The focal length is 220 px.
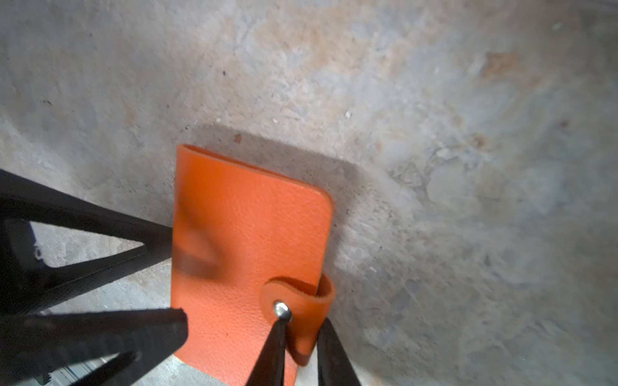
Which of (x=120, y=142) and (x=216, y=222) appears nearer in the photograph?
(x=216, y=222)

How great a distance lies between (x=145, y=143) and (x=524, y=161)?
0.509ft

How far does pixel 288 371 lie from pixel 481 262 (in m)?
0.09

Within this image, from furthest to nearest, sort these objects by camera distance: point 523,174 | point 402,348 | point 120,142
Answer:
point 120,142, point 402,348, point 523,174

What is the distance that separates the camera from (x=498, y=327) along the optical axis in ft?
0.24

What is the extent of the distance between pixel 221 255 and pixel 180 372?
0.11 m

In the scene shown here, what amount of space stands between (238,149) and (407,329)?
0.10 metres

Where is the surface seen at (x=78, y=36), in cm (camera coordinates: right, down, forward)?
(-11.7, -8.6, 11.6)

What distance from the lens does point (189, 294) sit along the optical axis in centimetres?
10.5

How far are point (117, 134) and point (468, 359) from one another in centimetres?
19.1

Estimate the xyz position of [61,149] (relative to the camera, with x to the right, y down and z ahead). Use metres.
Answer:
(-0.158, -0.037, 0.144)

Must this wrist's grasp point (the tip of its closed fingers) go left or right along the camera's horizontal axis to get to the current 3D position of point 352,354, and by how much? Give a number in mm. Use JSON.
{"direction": "right", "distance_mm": 25}

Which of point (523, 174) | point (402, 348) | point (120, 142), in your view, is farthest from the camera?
point (120, 142)

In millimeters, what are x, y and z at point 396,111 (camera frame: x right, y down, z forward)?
(32, -29, 70)

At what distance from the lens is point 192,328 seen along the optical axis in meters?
0.11

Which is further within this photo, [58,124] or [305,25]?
[58,124]

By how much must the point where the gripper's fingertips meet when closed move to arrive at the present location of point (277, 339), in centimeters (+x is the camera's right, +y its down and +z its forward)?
(-0.7, -0.5, -1.4)

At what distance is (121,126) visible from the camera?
118 mm

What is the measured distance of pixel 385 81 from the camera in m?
0.07

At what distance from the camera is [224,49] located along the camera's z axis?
3.43 inches

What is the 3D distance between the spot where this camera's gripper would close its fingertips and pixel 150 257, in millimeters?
84

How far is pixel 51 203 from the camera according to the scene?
8.7 cm

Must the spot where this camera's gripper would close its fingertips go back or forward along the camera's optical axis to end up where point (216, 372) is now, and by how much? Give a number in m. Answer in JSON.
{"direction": "forward", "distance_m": 0.019}

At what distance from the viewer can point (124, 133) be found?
11.9cm

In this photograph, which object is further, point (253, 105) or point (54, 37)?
point (54, 37)

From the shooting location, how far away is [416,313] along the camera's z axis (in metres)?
0.08

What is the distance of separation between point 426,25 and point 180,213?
0.11 meters
